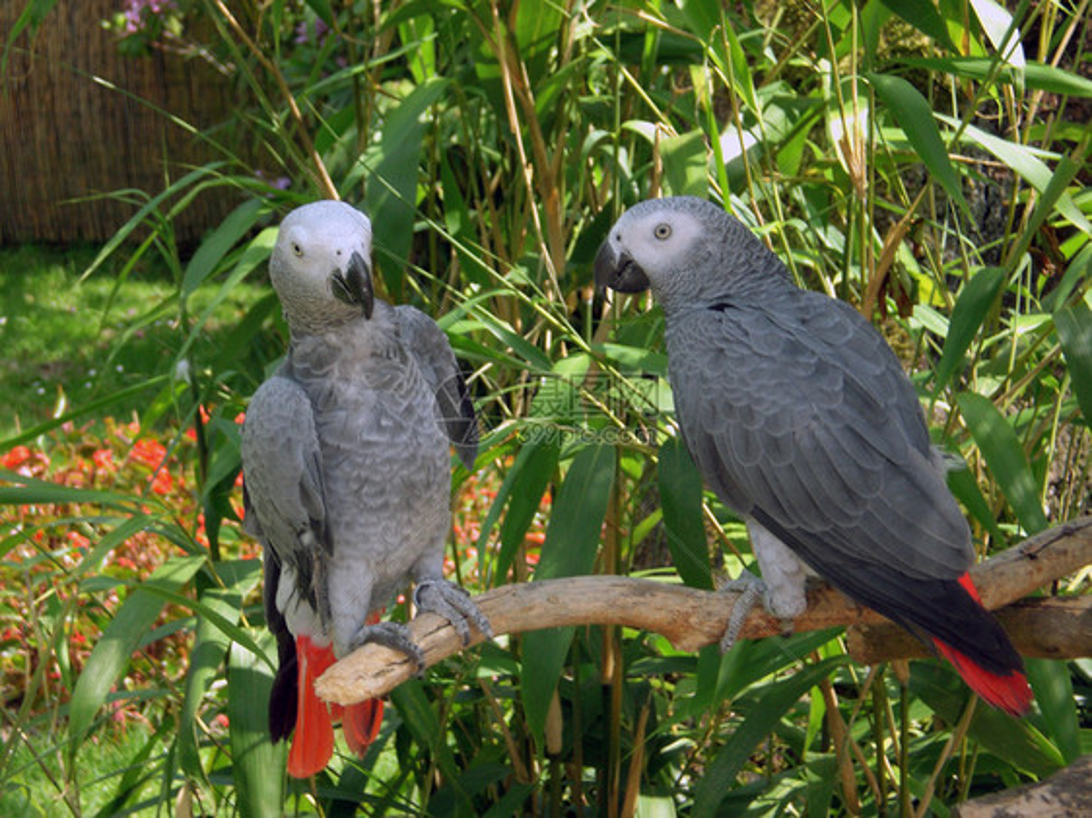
The grey parrot at pixel (348, 475) is at a depth of 98.6 centimeters.
The camera is separated from the green leaf at pixel (564, 562) by 101.9 centimeters.
The green leaf at pixel (564, 562) lies at a distance from the grey parrot at pixel (348, 475) of about 13.2 centimeters.
The point at (723, 379) is at a depth of 99.0 centimeters.
The distance between the camera and the point at (706, 443) comes out to 100.0 centimeters.
From the viewpoint of this photo, the point at (665, 238) is 101.4 centimeters away.
The point at (665, 238) and the point at (706, 443) sit about 11.8 centimeters from each other.
The point at (723, 379) and the point at (302, 434) are 23.0 centimeters apart.
